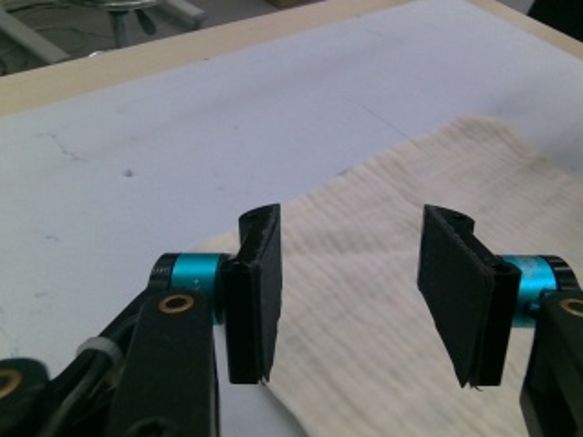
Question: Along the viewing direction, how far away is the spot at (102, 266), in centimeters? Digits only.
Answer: 21.3

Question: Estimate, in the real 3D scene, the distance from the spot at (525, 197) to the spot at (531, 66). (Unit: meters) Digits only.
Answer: 0.232

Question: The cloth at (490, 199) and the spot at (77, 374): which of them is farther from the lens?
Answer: cloth at (490, 199)

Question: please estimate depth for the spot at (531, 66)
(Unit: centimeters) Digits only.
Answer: 43.0

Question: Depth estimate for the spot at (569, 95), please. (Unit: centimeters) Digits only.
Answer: 39.9

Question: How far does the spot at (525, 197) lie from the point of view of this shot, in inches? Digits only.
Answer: 11.3

